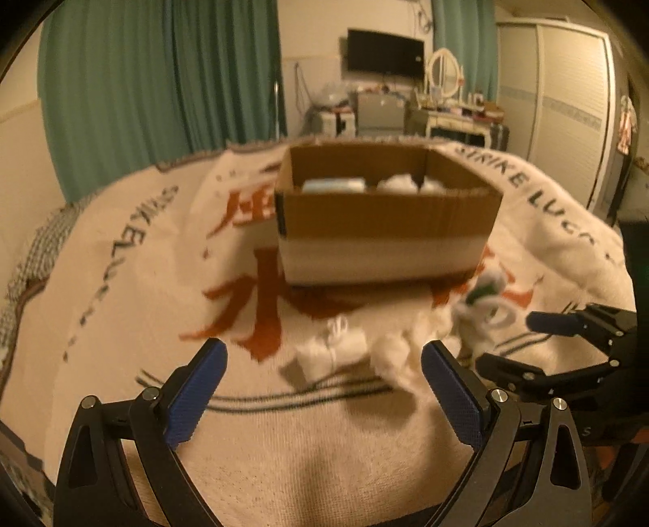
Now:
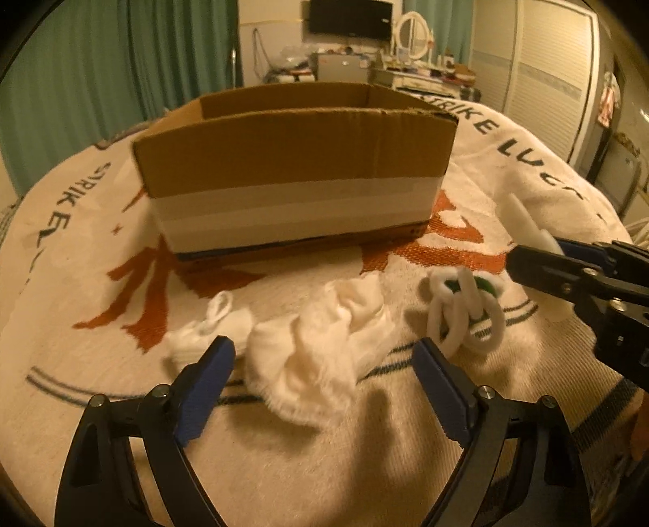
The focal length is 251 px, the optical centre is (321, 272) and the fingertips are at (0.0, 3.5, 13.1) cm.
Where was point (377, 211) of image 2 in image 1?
[445, 261]
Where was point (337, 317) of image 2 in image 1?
[430, 333]
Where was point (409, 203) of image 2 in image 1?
[466, 256]
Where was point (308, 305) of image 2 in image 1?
[414, 325]
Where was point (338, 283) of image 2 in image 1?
[427, 312]
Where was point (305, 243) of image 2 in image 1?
[393, 282]
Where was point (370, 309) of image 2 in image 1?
[447, 330]
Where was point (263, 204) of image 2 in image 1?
[372, 254]
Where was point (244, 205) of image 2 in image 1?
[359, 253]
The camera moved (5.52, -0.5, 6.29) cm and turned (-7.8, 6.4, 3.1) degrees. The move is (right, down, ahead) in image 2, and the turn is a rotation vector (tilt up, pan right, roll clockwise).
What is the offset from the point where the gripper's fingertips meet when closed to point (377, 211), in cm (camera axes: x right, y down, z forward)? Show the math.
Same point in image 1: (445, 261)
Lens distortion: too large to triangulate
Estimated depth ≈ 16.9 cm
Right of the camera ≈ 3.9 cm
Down from the camera ≈ -4.3 cm
From the fingertips = (right, down, depth) − fingertips = (3.9, -4.3, 16.9) − (0.0, 3.5, 13.1) = (3.9, -7.8, 3.8) cm
Between the fingers? no
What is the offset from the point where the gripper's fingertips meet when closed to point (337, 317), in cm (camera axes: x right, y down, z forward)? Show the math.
Same point in image 1: (430, 333)
Lens distortion: too large to triangulate
Estimated depth ≈ 12.1 cm
Right of the camera = (x − centre x) × depth ÷ focal length = (337 − 321) × 12.1 ÷ 251 = 0.8 cm
Down from the camera = (y − centre y) × depth ÷ focal length = (317 − 272) × 12.1 ÷ 251 = 2.2 cm
From the fingertips = (right, down, depth) − fingertips = (0.8, 2.2, 12.1) − (0.0, 3.5, 13.1) = (0.8, -1.3, -1.0) cm
Between the fingers? maybe
